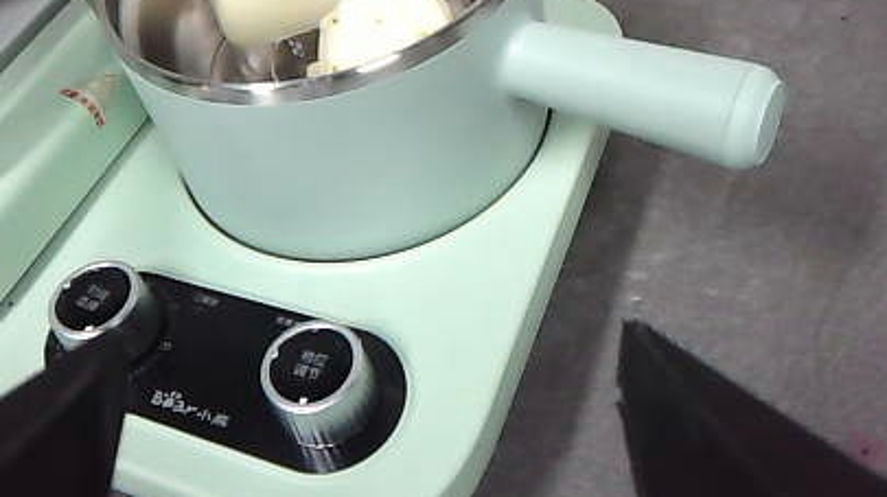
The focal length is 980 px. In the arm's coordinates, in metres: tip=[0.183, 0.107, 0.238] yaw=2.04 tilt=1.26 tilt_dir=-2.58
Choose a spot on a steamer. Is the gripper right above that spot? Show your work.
Steamer: pixel (351, 149)
Spot straight below the gripper: below the image
Gap right in the image ≈ -0.034 m
Gap up in the image ≈ 0.156 m
Image right, in the arm's axes = (cos(yaw), sin(yaw)) = (cos(2.04), sin(2.04)) = (-0.452, 0.892)
Image up, in the arm's axes = (-sin(yaw), cos(yaw)) = (-0.892, -0.452)
Move = gap right · image right + gap up · image up = -0.034 · (-0.452, 0.892) + 0.156 · (-0.892, -0.452) = (-0.124, -0.101) m
New position = tip + move = (0.183, 0.107) + (-0.124, -0.101) = (0.059, 0.006) m
Distance to move = √((-0.124)² + (-0.101)²) = 0.160 m
Lined up (within 0.02 m)? 0.160 ≥ 0.02, so no
